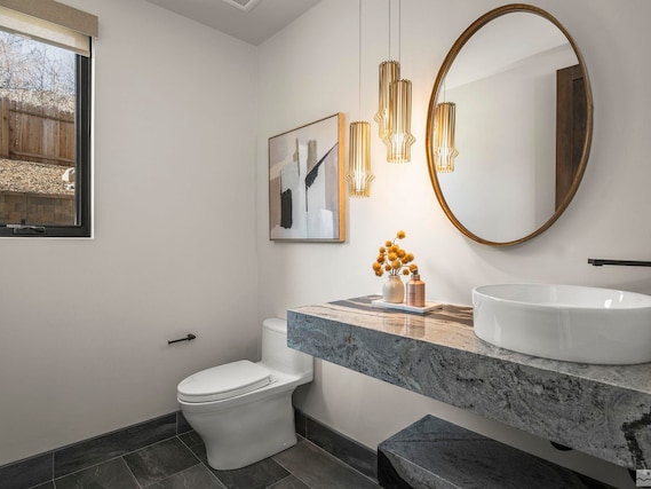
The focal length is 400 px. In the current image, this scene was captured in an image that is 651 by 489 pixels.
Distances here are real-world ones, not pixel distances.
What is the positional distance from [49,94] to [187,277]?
1.19 meters

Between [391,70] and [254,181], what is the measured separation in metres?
1.38

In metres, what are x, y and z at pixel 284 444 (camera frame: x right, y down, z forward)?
(-0.22, 1.10, 2.19)

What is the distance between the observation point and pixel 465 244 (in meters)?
1.58

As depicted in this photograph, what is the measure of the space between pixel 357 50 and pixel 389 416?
5.97ft

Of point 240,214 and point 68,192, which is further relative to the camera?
point 240,214

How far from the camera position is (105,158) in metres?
2.18

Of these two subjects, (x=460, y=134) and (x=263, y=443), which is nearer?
(x=460, y=134)

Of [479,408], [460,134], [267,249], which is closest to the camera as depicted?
[479,408]

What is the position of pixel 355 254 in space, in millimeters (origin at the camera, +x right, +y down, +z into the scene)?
(156, 54, 2050)

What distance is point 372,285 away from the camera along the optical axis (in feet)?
6.38

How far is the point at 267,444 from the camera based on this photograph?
212 cm

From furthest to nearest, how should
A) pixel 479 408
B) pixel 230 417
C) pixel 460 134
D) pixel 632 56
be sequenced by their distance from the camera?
pixel 230 417
pixel 460 134
pixel 632 56
pixel 479 408

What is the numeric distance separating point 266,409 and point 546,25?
209 centimetres

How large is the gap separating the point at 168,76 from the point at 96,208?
89 centimetres

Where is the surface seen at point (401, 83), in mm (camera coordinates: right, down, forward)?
(308, -655, 1597)

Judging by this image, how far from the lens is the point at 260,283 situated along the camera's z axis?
275 cm

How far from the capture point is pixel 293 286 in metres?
2.45

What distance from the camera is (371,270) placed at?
6.42 ft

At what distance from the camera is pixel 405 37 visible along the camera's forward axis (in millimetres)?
1800

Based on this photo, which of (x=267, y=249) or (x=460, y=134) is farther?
(x=267, y=249)

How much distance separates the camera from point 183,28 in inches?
96.2

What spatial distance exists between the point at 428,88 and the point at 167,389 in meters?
2.19
